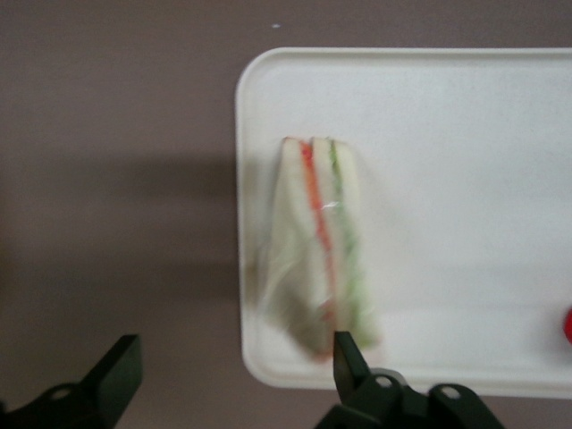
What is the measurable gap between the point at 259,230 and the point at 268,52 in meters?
0.131

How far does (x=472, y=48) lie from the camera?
23.8 centimetres

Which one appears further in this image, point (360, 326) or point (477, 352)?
point (477, 352)

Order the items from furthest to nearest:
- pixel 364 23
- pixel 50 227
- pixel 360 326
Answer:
pixel 50 227 > pixel 364 23 > pixel 360 326

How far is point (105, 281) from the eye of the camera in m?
0.296

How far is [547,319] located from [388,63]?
0.244 m

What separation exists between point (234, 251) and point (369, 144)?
135mm

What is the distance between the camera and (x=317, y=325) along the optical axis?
19.7 centimetres

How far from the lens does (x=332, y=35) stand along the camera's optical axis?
0.793ft

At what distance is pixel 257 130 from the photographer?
10.15 inches

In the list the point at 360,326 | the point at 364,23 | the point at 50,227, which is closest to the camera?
the point at 360,326

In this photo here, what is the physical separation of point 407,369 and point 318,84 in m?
0.248

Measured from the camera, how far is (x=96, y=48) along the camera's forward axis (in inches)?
9.90

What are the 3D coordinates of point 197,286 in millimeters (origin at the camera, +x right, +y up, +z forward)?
(-77, -57, 293)

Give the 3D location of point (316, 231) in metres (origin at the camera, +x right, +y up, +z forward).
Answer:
(0.019, -0.008, 0.228)

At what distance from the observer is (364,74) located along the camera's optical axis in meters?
0.246

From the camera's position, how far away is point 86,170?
27.4 cm

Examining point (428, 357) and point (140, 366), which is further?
point (428, 357)

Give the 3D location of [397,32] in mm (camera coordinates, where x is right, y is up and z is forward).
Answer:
(76, 130, 239)

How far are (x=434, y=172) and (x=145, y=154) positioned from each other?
0.222m

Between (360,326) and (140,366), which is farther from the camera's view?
(360,326)

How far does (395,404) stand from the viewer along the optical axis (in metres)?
0.097

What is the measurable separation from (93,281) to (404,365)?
10.97 inches
